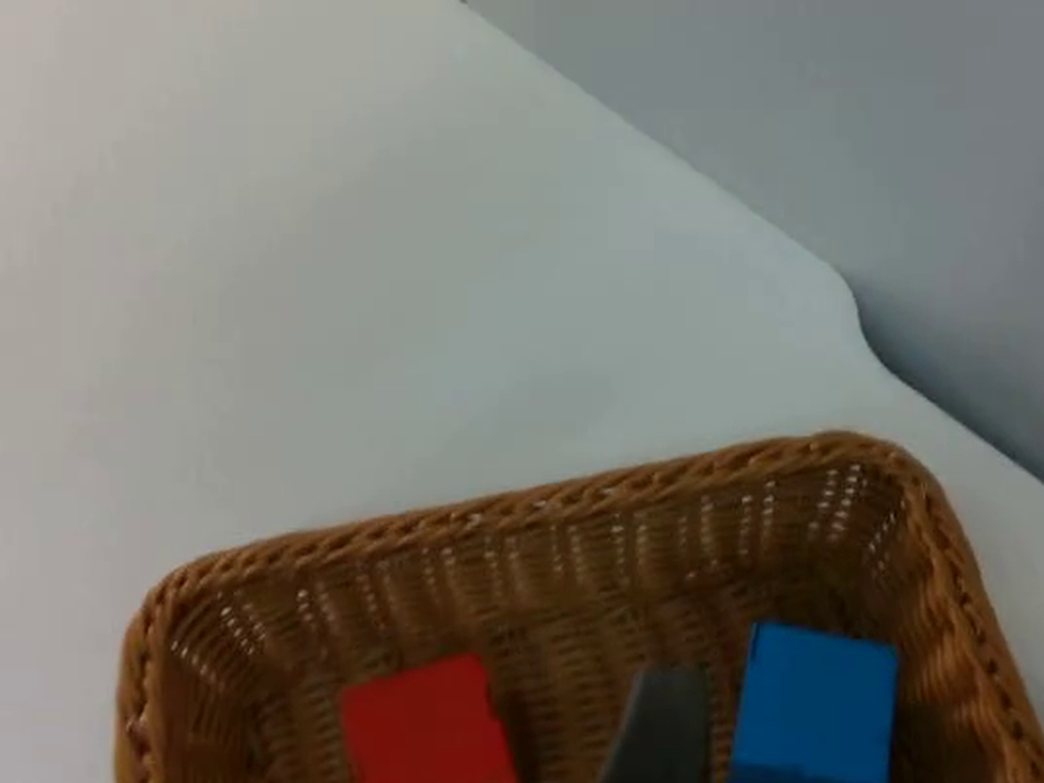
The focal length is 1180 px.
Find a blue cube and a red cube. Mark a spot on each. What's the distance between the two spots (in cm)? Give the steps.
Blue cube: at (817, 721), depth ≈ 39.3 cm
Red cube: at (425, 750), depth ≈ 38.8 cm
Difference in the image plane ≈ 12.8 cm
Depth difference = 39.3 − 38.8 = 0.5 cm
Distance = √(difference in the image plane² + depth difference²) = √(12.8² + 0.5²) = 12.8 cm
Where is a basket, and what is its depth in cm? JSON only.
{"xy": [587, 495], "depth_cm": 43.1}
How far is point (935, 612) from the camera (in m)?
0.425
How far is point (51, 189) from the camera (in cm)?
58.6
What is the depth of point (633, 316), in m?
0.548
